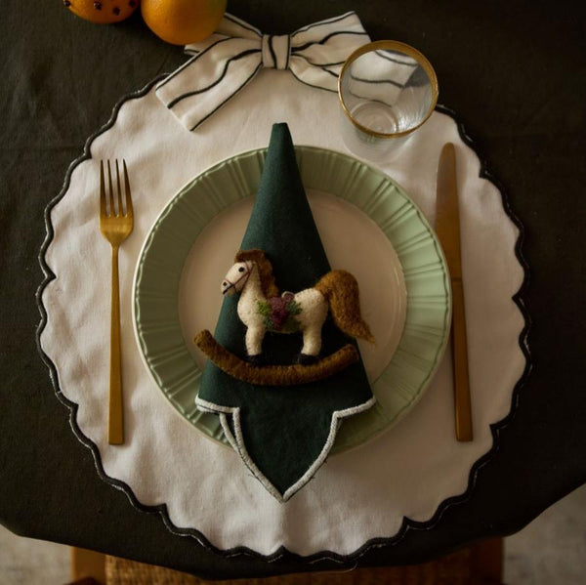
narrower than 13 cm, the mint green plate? no
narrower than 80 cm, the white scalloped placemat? yes
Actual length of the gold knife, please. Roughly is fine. 23 cm
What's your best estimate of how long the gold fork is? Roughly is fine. 22 cm
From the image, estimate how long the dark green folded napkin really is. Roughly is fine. 27 cm
